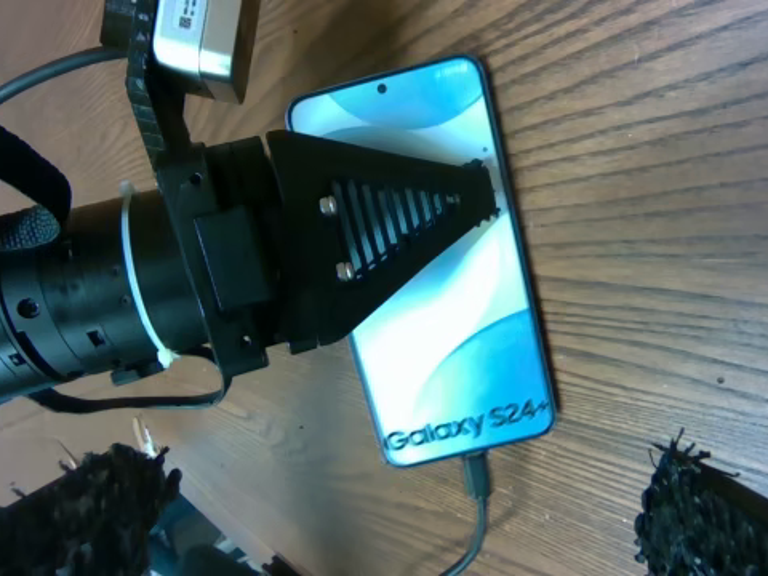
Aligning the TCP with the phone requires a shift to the right.
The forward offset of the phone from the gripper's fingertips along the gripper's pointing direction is 0.111 metres.
